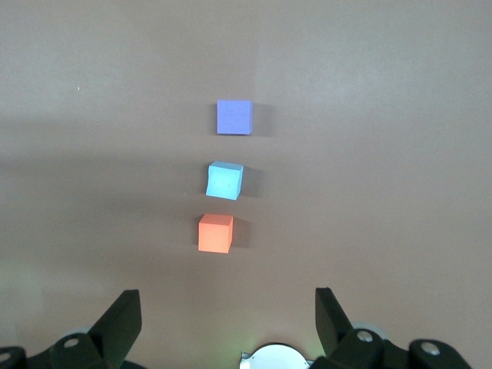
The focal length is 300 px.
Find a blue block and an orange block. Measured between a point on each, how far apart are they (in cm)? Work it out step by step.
Blue block: at (224, 174), depth ~ 56.8 cm
Orange block: at (214, 226), depth ~ 60.1 cm
Gap in the image plane ~ 10.5 cm
Depth gap = 60.1 - 56.8 = 3.3 cm
Total distance = sqrt(gap in the image plane**2 + depth gap**2) = sqrt(10.5**2 + 3.3**2) = 11.0 cm
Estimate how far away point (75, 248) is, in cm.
71.2
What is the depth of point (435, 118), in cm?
56.2
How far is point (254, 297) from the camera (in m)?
0.69
